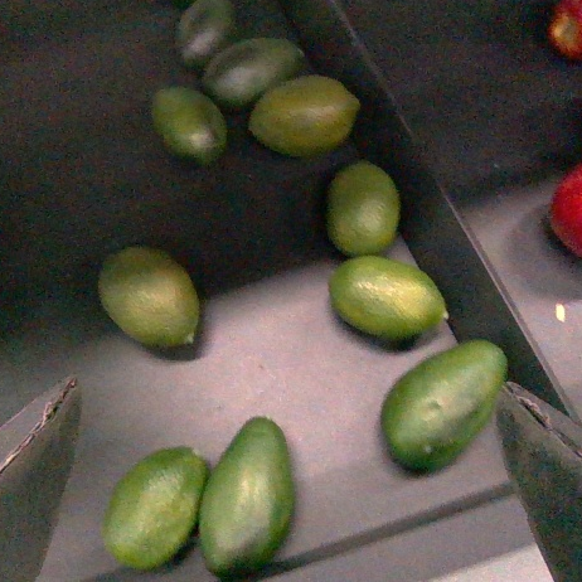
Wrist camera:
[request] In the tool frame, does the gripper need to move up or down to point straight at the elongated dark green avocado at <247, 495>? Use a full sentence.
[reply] In the end effector's frame, the vertical direction toward the elongated dark green avocado at <247, 495> is down.
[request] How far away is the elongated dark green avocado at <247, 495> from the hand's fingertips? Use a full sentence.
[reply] Right now, the elongated dark green avocado at <247, 495> is 0.215 m from the gripper tips.
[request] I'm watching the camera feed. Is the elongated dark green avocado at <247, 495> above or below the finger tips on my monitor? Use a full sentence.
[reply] The elongated dark green avocado at <247, 495> appears below the finger tips in the image.
